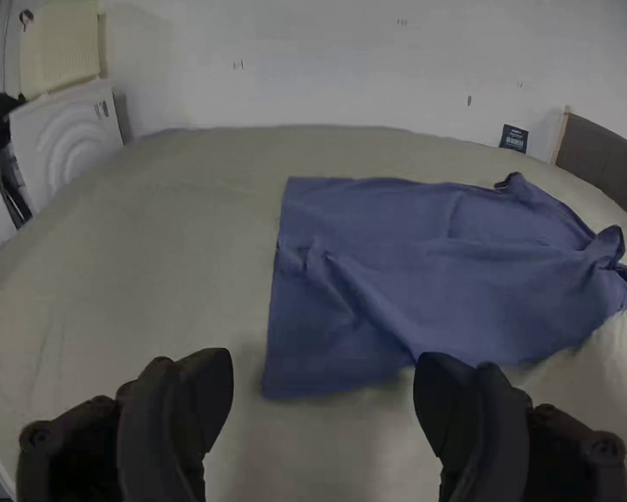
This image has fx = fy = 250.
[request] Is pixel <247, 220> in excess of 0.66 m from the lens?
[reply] No
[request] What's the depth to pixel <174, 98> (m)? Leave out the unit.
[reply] 0.850
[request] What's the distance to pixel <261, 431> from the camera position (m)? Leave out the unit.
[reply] 0.131
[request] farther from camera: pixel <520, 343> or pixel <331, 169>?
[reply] pixel <331, 169>
